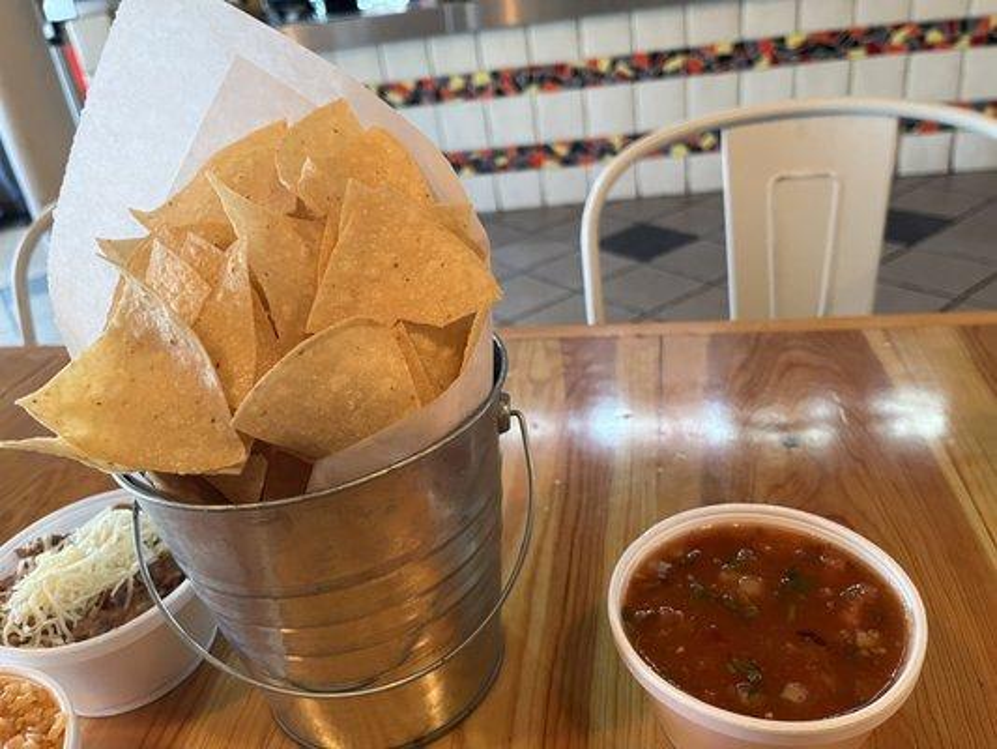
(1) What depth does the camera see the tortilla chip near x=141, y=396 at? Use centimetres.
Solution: 44.8 centimetres
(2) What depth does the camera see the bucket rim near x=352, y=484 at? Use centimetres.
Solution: 43.4 centimetres
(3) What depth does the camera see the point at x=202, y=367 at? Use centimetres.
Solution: 44.7 centimetres
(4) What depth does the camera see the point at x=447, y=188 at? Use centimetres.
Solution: 50.5 centimetres
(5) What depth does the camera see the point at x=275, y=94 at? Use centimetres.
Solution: 50.2 centimetres
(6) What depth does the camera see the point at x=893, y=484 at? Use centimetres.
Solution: 58.4 centimetres
